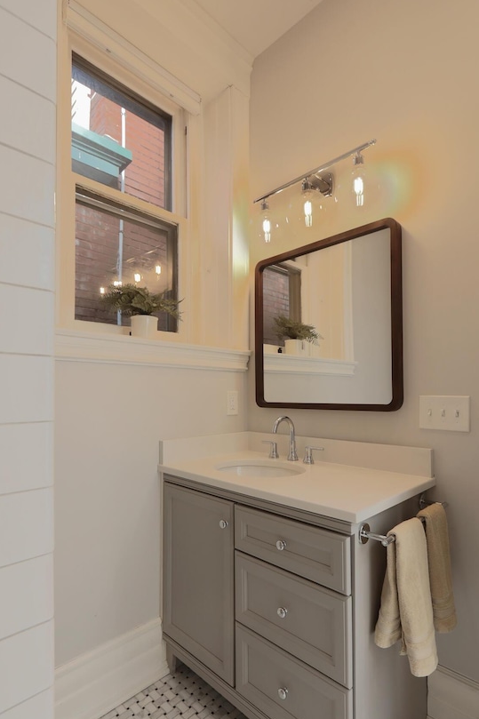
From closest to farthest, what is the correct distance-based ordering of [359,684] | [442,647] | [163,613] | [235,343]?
[359,684]
[442,647]
[163,613]
[235,343]

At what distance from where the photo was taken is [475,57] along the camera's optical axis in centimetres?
143

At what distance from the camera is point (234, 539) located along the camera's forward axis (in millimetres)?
1398

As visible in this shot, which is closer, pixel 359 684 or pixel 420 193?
pixel 359 684

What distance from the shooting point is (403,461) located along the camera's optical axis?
4.90ft

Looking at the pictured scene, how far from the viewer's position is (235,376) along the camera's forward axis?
2110mm

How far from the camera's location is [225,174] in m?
2.20

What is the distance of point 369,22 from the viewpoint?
1759mm

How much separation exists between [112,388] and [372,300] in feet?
3.54

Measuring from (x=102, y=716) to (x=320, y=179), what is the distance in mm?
2295

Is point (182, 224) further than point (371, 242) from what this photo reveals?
Yes

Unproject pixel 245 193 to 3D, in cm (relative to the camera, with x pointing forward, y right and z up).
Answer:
(224, 3, 87)

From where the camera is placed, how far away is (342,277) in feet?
5.76

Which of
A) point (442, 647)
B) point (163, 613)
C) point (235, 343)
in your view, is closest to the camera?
point (442, 647)

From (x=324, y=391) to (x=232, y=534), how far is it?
0.72m

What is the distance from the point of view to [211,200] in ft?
7.40

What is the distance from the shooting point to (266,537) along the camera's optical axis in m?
1.29

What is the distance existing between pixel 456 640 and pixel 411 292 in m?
1.22

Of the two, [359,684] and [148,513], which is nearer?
[359,684]

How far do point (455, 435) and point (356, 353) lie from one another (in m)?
0.48

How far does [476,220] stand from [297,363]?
0.88 metres

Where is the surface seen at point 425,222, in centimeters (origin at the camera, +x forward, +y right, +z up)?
(153, 68, 50)

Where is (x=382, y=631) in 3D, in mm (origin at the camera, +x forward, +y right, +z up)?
(1070, 384, -729)
